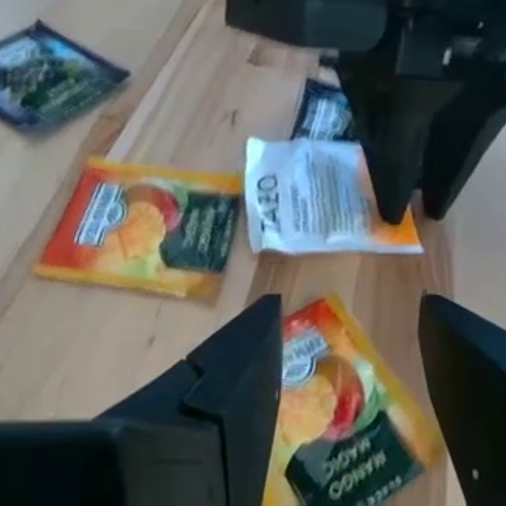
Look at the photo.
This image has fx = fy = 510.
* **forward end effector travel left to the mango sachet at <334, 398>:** 5.8 centimeters.
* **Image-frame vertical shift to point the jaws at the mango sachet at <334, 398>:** Down.
